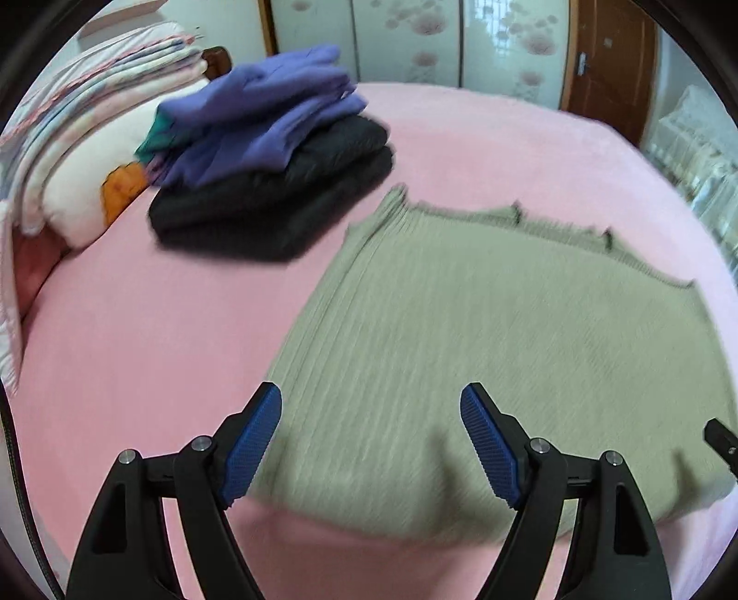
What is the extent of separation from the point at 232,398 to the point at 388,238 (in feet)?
0.656

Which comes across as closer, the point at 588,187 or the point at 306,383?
the point at 306,383

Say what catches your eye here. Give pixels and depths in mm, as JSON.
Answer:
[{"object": "grey-green knitted sweater", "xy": [485, 323], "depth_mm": 203}, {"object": "pink bedspread", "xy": [139, 346], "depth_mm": 230}]

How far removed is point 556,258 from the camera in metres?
0.241

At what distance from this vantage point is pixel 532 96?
1178 mm

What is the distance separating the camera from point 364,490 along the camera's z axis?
0.144 metres

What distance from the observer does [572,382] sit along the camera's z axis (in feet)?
0.545

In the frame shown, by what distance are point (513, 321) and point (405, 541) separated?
0.174 meters

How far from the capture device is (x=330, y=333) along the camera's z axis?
20.8cm

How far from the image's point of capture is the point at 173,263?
0.987 feet

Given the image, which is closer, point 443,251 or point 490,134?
point 443,251

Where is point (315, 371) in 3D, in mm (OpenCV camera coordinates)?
(-36, 41, 192)

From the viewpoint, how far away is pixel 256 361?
0.215m

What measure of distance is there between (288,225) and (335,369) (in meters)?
0.158

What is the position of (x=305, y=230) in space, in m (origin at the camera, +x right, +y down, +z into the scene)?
(-0.063, -0.085, 0.276)

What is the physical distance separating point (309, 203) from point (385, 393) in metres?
0.203

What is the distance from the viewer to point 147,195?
0.459 metres
